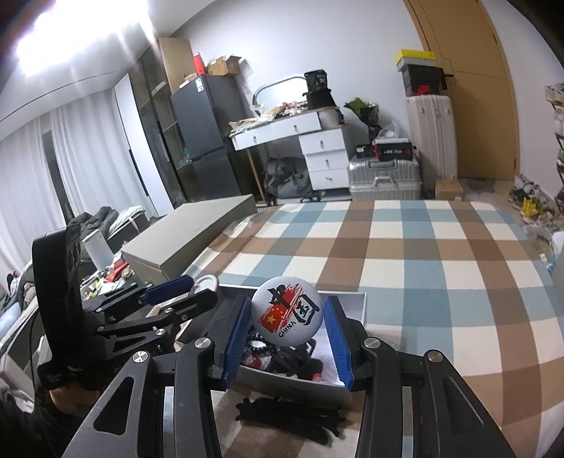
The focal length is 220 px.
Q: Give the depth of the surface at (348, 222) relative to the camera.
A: 17.6 in or so.
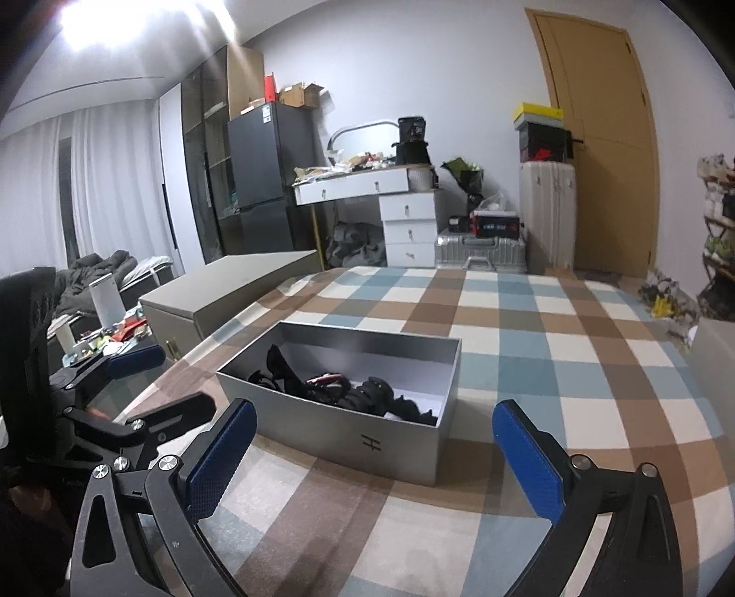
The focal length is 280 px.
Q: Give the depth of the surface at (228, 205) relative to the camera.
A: 84.5 in or so.
